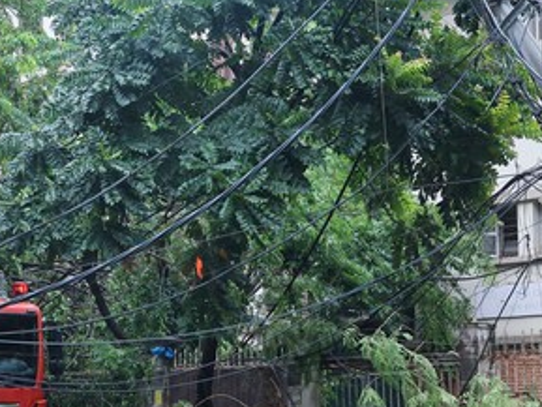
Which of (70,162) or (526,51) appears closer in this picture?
(526,51)

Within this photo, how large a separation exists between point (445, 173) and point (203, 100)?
3.41m

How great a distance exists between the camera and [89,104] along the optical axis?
15804mm

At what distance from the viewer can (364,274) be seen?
19.6 m

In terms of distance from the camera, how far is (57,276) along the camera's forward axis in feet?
76.5

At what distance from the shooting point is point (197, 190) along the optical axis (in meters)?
15.4

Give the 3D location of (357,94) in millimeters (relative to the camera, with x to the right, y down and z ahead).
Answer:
(1057, -1340, 16291)

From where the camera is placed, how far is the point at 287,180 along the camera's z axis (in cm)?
1588

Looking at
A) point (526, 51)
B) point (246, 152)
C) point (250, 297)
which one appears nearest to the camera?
point (526, 51)

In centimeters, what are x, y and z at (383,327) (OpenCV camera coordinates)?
(158, 175, 1843)

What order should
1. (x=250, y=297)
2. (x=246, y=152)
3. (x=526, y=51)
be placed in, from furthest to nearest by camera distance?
(x=250, y=297), (x=246, y=152), (x=526, y=51)

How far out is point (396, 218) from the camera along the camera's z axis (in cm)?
1854

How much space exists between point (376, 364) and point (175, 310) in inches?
149

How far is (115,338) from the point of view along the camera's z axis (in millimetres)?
21463

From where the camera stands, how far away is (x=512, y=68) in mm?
14106

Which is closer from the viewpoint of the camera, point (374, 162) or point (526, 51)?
point (526, 51)

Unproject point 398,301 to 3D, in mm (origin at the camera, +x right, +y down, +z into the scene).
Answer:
(1852, 1425, 19115)

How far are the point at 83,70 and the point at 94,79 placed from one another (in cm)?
43

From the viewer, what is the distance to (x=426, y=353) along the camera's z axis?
62.0 feet

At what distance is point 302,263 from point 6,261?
600 centimetres

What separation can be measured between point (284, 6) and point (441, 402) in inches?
202

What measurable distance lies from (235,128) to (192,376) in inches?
261

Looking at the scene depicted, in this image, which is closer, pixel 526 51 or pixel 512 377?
pixel 526 51
